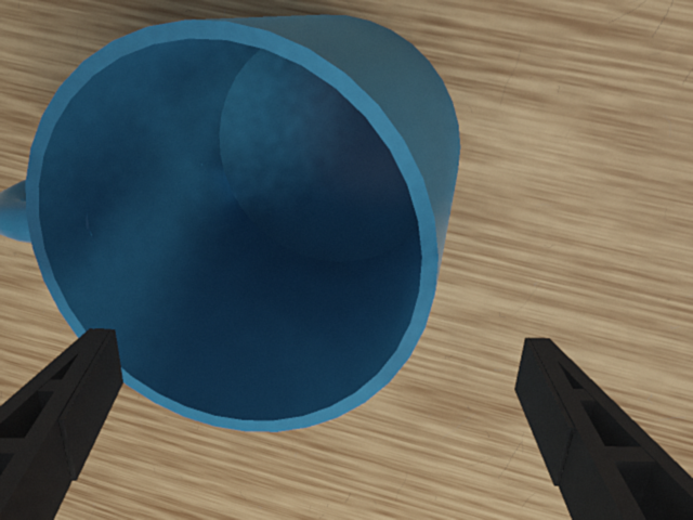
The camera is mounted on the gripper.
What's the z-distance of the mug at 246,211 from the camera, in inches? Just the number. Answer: 8.7
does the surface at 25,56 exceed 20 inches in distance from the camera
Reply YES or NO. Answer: NO
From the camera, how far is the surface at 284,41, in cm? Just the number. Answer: 10.3
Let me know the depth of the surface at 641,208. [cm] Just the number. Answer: 19.6
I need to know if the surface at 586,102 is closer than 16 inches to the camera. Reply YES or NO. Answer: YES
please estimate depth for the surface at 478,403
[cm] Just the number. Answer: 23.6
